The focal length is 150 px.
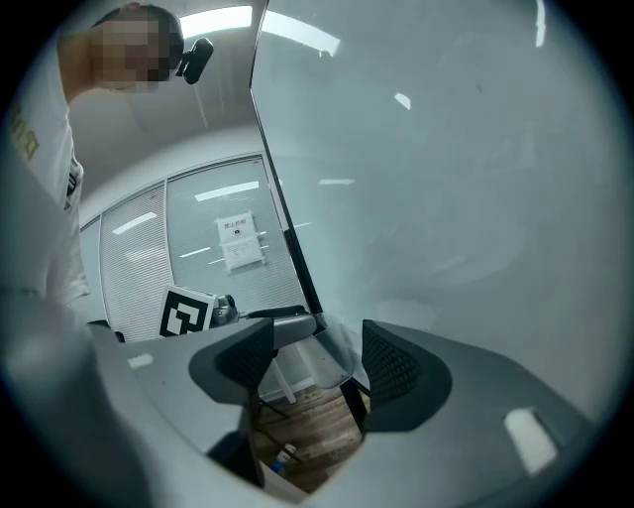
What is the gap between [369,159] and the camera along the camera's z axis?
0.096 meters

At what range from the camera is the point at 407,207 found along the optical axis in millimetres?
83

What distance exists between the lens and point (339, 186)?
135mm

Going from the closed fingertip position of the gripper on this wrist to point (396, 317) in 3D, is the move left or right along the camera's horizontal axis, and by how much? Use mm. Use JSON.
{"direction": "right", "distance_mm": 75}

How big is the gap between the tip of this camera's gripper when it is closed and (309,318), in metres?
0.070

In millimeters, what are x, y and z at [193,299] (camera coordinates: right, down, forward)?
(-129, 50, 127)

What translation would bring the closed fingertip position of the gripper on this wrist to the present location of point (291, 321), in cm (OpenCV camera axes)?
(-2.2, 2.7, 5.4)

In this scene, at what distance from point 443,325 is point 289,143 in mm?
276

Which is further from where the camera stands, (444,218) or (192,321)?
(192,321)

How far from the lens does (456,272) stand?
0.065 meters

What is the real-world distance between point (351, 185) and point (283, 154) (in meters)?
0.175

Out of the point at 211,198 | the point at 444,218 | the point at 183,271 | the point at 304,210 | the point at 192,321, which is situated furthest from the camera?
the point at 211,198

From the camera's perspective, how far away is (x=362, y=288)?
148mm

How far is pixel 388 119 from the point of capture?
0.230ft

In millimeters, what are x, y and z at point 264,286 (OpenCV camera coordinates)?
(-441, 293, 1213)

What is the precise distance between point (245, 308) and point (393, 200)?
1332 millimetres

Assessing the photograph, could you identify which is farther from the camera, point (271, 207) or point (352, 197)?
point (271, 207)

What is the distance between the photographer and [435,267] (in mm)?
76

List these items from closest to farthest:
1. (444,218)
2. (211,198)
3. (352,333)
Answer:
(444,218), (352,333), (211,198)

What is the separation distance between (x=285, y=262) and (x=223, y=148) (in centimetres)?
144.6

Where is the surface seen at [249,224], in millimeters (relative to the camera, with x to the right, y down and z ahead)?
(-600, -239, 1247)

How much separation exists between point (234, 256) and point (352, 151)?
1.285 meters

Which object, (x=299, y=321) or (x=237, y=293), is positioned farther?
(x=237, y=293)

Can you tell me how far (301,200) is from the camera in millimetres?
215

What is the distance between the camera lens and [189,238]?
1.086 metres

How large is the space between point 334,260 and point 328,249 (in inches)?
0.64

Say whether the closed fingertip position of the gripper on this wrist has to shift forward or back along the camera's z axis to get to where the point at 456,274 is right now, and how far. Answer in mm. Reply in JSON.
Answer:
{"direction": "back", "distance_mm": 41}
